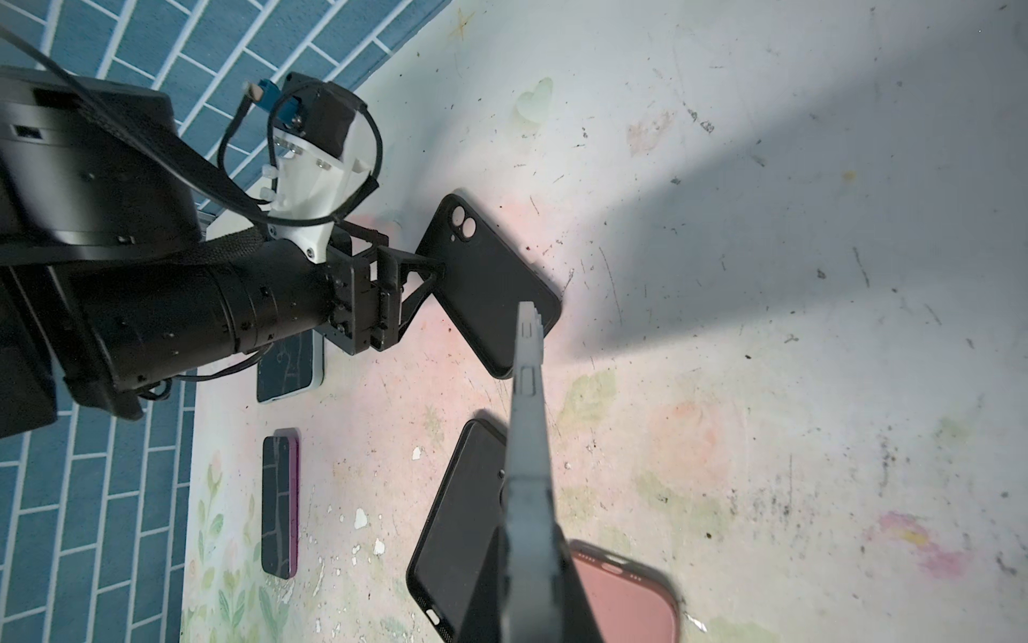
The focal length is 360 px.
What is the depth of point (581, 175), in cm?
25.7
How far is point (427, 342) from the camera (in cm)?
32.5
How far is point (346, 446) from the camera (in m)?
0.377
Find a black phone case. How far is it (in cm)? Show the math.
Location: (490, 279)
Edges: (447, 314), (515, 251)
Span in pixels = sqrt((515 - 447)^2 + (314 - 251)^2) = 93 px
Real span ≈ 7.9 cm
Distance = focal length * real span / span in pixels = 360 * 7.9 / 93 = 30.6 cm
